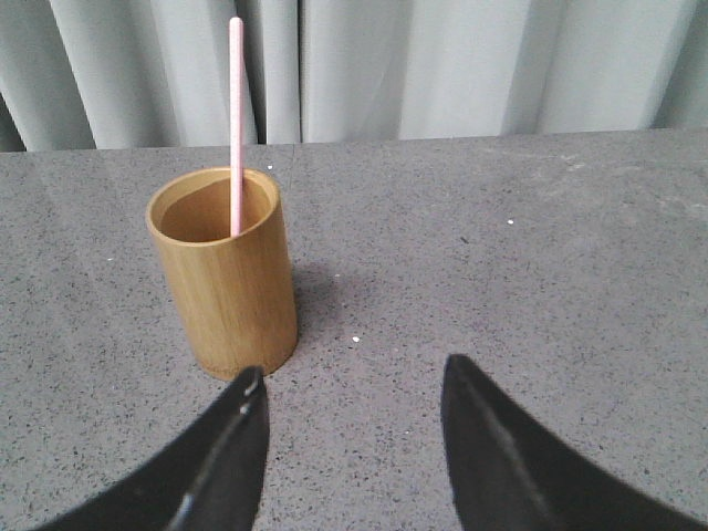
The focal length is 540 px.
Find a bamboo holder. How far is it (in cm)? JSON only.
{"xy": [229, 282], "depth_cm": 31.8}
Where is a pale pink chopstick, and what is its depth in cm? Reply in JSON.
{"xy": [235, 27], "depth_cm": 34.1}
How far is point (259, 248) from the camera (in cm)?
31.7
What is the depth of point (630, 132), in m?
0.644
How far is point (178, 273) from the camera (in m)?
0.318
